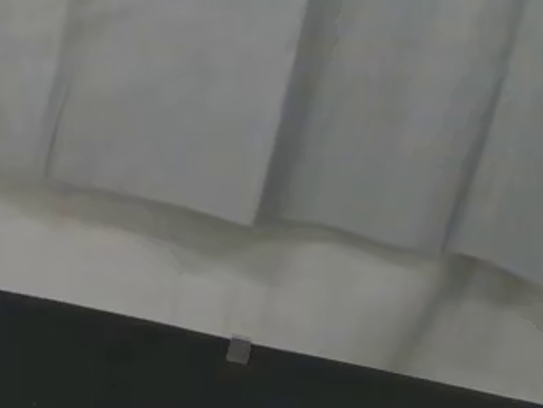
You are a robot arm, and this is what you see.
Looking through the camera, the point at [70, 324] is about 32 inches away.
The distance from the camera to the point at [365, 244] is 47 inches.
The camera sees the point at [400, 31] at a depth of 43 inches.
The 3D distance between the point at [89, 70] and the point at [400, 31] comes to 13 inches.
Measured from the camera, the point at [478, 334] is 49 inches away.
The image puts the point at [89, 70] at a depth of 43 inches.
